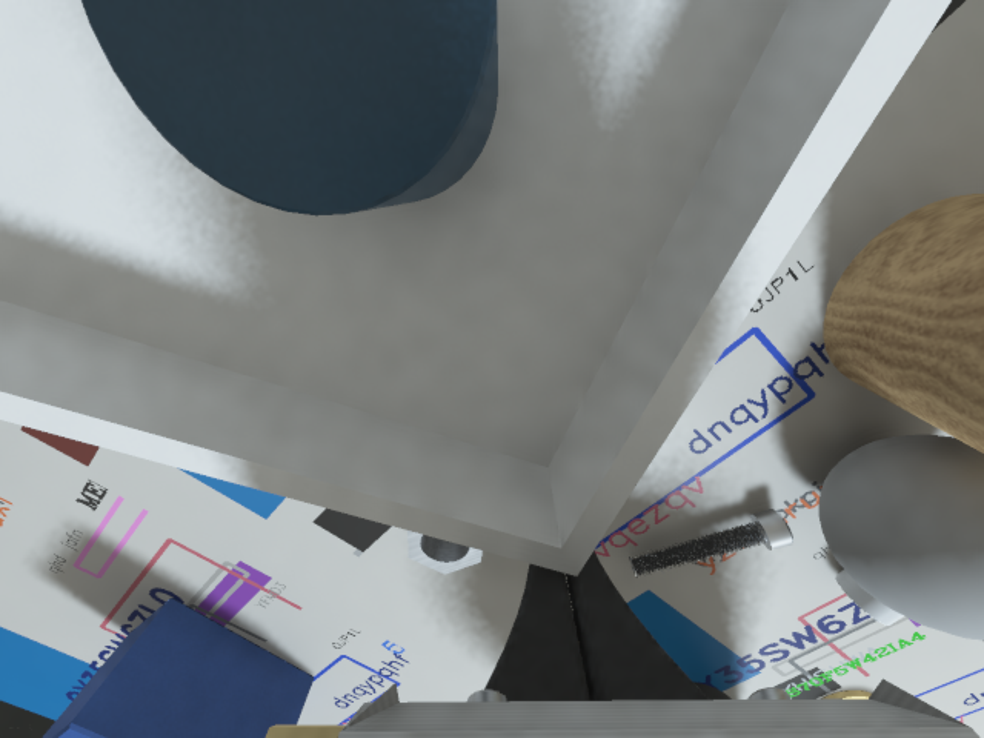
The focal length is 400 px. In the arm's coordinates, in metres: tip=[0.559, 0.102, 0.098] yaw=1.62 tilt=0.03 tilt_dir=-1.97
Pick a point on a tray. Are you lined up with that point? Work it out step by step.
Tray: at (452, 303)
Spot straight below the gripper: (551, 499)
Gap right in the picture ≈ -0.024 m
Gap up in the picture ≈ 0.056 m
Picture right, in the arm's axes = (cos(yaw), sin(yaw)) = (cos(1.62), sin(1.62)) = (-0.049, 0.999)
Picture up, in the arm's axes = (-sin(yaw), cos(yaw)) = (-0.999, -0.049)
Move = gap right × picture right + gap up × picture up = -0.024 × (-0.049, 0.999) + 0.056 × (-0.999, -0.049) = (-0.055, -0.027) m
New position = tip + move = (0.559, 0.102) + (-0.055, -0.027) = (0.504, 0.075) m
Length of the move = √((-0.055)² + (-0.027)²) = 0.061 m
Lined up (within 0.02 m)? 0.061 ≥ 0.02, so no
